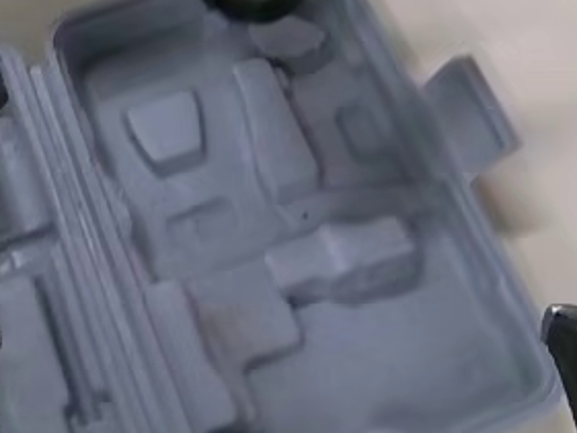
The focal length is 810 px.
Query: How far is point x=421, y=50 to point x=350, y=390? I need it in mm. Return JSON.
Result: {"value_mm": 141}
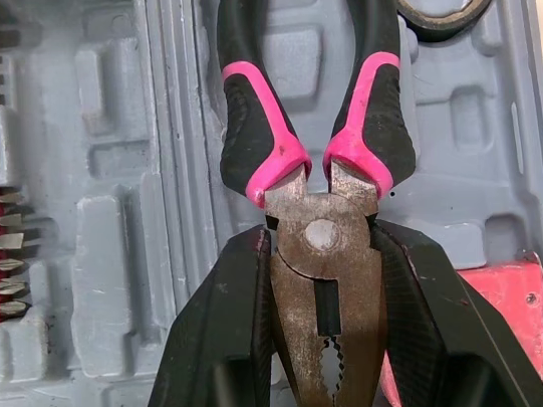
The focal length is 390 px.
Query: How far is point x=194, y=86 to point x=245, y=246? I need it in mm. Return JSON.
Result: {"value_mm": 76}
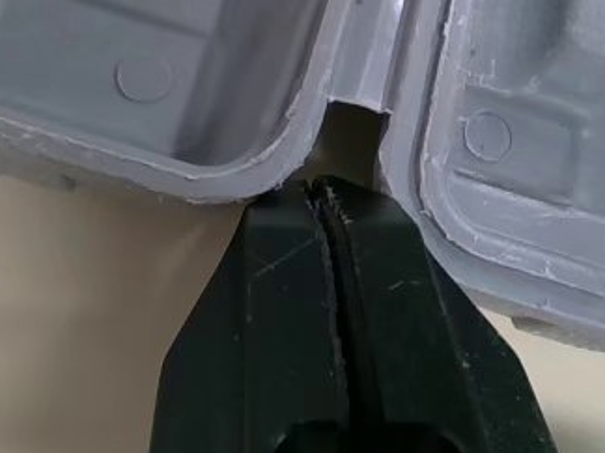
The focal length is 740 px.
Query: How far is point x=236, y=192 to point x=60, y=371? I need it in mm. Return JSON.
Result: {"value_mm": 34}
